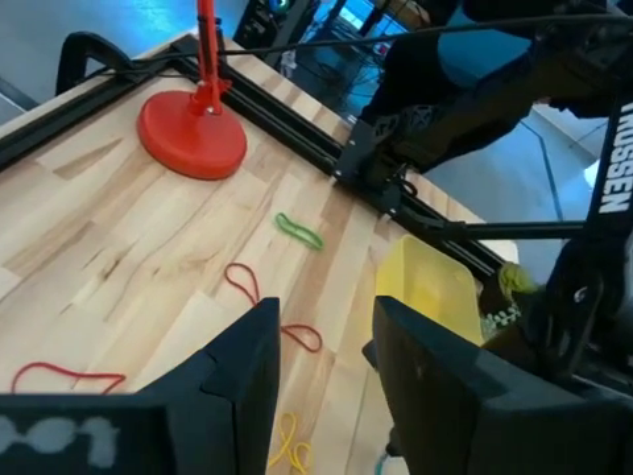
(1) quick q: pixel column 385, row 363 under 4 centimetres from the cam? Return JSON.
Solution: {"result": false}
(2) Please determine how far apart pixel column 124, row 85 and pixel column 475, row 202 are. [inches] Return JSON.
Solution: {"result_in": 104.5}
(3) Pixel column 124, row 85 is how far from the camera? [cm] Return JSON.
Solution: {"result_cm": 56.5}
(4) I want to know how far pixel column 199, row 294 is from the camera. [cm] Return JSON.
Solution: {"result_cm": 45.0}
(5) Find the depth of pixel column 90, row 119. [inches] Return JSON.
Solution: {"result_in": 20.2}
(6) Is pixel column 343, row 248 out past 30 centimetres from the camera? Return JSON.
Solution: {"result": true}
